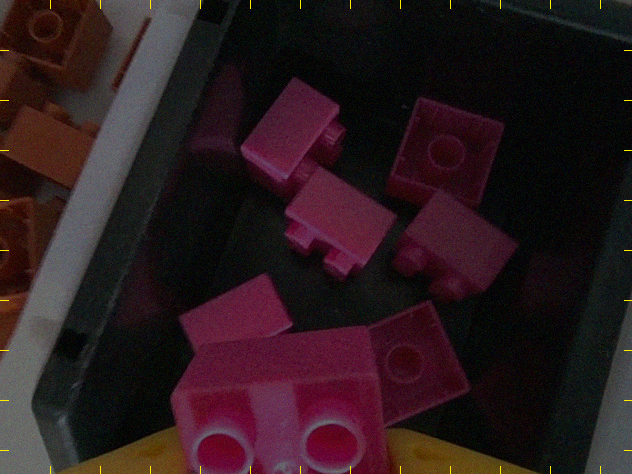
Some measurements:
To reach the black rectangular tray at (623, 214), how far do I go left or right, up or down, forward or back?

right 7.6 centimetres, then up 3.6 centimetres, then forward 3.6 centimetres

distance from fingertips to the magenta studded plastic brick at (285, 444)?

1.8 centimetres

